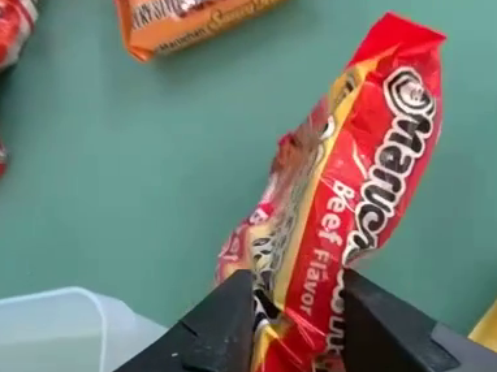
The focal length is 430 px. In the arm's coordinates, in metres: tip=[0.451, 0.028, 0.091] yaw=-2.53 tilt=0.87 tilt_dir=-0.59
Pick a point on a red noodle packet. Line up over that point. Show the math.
Red noodle packet: pixel (337, 249)
Spot straight below the gripper: (305, 295)
Gap right in the image ~ 0.012 m
Gap up in the image ~ 0.006 m
Image right, in the arm's axes = (cos(yaw), sin(yaw)) = (cos(-2.53), sin(-2.53)) = (-0.819, -0.574)
Image up, in the arm's axes = (-sin(yaw), cos(yaw)) = (0.574, -0.819)
Move = gap right * image right + gap up * image up = 0.012 * (-0.819, -0.574) + 0.006 * (0.574, -0.819) = (-0.006, -0.012) m
New position = tip + move = (0.451, 0.028) + (-0.006, -0.012) = (0.445, 0.016) m
Length of the move = sqrt((-0.006)**2 + (-0.012)**2) = 0.013 m
Lined up already (within 0.02 m)? 0.013 < 0.02, so yes
